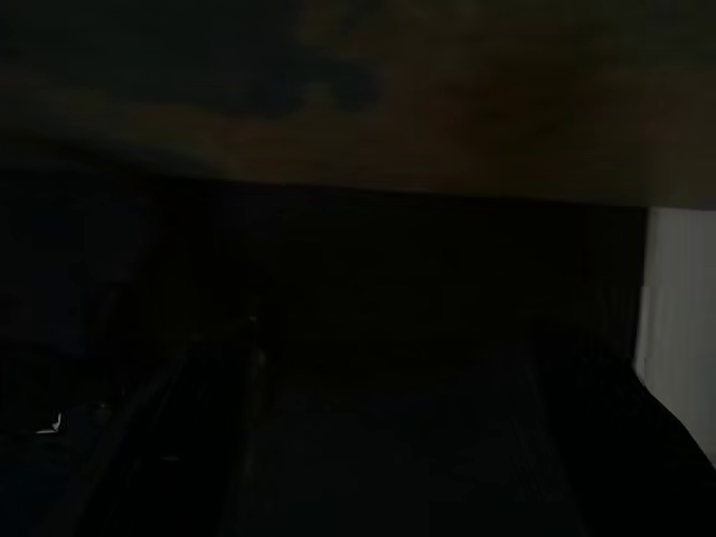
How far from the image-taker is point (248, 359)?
9.1cm

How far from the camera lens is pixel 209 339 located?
0.289 feet

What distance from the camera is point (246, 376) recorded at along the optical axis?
8.8 cm

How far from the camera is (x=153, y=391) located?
0.077 m
